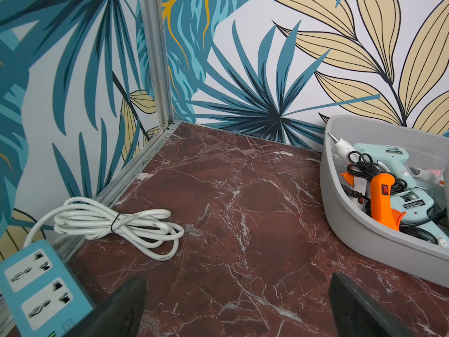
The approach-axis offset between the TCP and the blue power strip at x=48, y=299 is 6.1 centimetres.
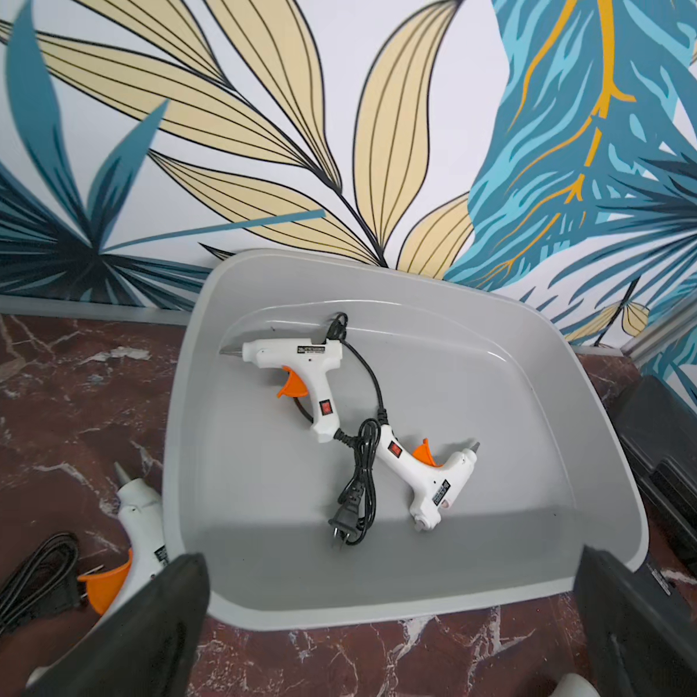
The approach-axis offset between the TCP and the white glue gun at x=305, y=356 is 30.1 centimetres.
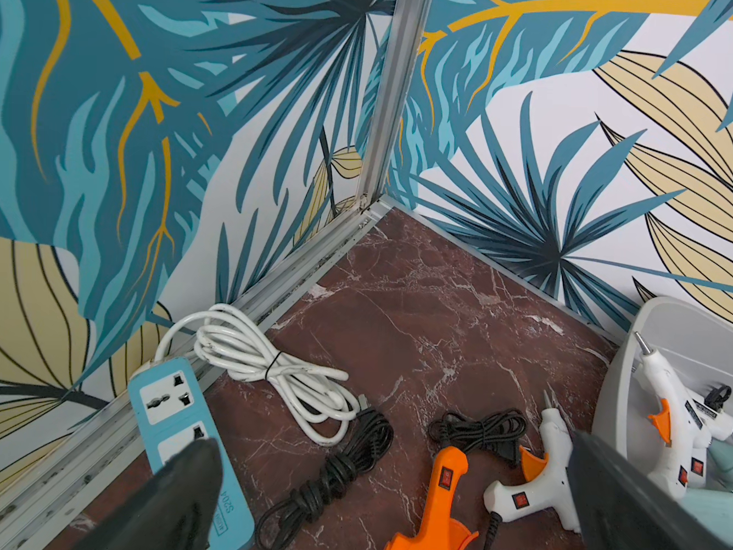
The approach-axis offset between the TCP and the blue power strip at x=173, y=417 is 15.0 centimetres.
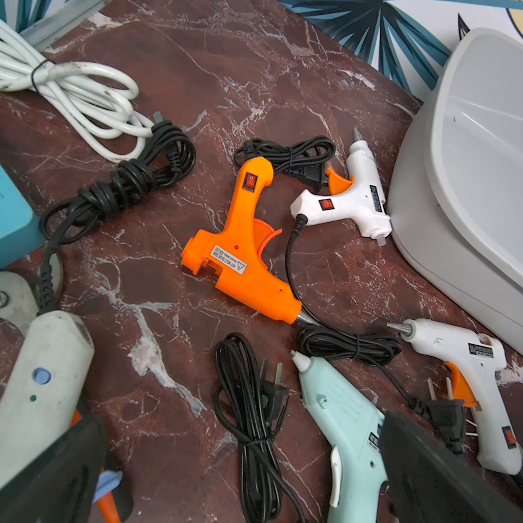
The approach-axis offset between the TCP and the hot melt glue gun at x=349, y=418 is 7.8 centimetres.
